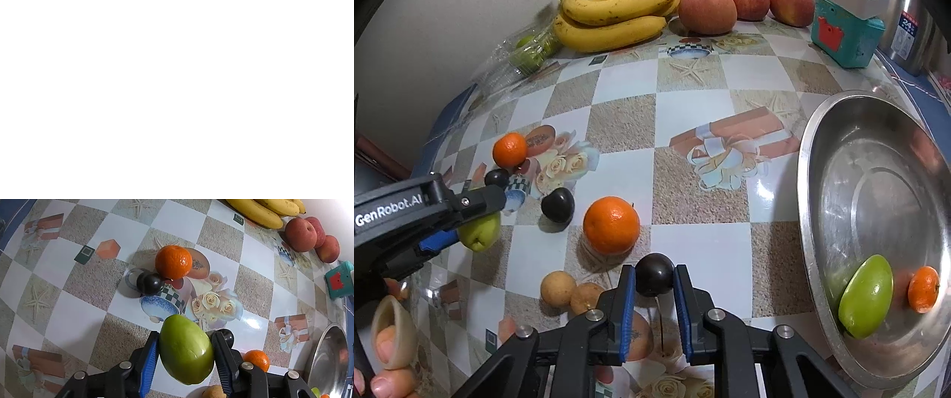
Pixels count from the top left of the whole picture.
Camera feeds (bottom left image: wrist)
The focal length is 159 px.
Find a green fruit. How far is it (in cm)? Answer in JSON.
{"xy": [186, 351], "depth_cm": 9.3}
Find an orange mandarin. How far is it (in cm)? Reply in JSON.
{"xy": [173, 262], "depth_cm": 15.6}
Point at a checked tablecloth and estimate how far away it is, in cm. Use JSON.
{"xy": [79, 318], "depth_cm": 14.5}
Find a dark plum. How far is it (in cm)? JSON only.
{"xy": [150, 283], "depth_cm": 15.3}
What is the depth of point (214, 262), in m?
0.204
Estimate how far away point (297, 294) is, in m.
0.231
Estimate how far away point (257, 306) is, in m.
0.201
